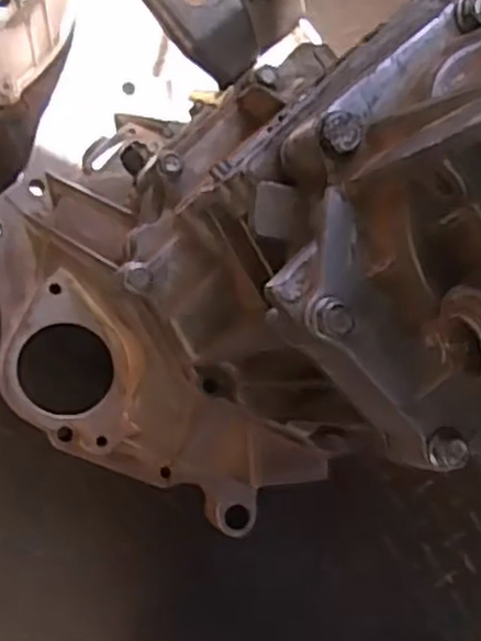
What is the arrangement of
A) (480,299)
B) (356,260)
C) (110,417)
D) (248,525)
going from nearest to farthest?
1. (480,299)
2. (356,260)
3. (110,417)
4. (248,525)

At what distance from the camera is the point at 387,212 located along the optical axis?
274mm

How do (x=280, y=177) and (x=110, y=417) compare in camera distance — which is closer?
(x=280, y=177)

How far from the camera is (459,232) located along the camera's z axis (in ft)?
0.84

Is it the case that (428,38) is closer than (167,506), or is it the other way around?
(428,38)

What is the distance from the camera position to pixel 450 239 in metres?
0.26

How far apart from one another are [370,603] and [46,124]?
49.0cm

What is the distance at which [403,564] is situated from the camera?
2.281 feet

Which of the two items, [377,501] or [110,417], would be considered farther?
[377,501]

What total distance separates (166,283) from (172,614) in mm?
370

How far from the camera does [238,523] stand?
0.63 metres

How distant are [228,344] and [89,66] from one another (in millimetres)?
361

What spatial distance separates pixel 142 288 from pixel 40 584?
0.36 meters

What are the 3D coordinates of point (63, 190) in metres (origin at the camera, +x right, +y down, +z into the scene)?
(-0.128, -0.093, 0.588)

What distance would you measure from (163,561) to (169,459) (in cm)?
12.8

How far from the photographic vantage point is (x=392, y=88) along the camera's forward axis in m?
0.28

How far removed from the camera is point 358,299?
0.887ft

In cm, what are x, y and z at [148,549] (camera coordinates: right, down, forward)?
(-8.2, 20.4, 68.0)

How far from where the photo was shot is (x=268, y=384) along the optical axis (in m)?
0.44

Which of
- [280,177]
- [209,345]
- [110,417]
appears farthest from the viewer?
[110,417]

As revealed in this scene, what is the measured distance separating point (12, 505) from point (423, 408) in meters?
0.49

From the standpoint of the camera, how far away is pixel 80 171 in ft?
1.91

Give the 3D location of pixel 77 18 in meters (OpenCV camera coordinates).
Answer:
(-0.136, -0.254, 0.699)
